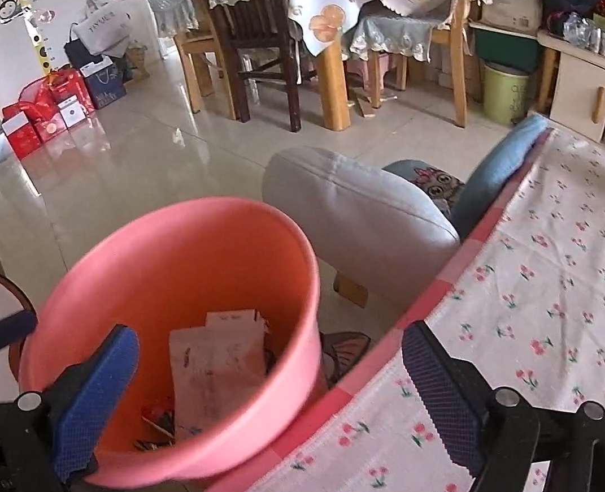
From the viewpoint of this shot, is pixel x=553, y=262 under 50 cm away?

yes

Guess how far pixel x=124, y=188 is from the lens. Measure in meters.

1.359 m

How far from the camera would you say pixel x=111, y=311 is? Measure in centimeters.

27.1 cm

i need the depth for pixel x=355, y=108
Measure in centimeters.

151.2 cm

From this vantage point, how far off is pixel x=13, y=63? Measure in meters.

1.809 m

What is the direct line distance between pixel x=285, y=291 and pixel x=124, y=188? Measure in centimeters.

135.1 cm

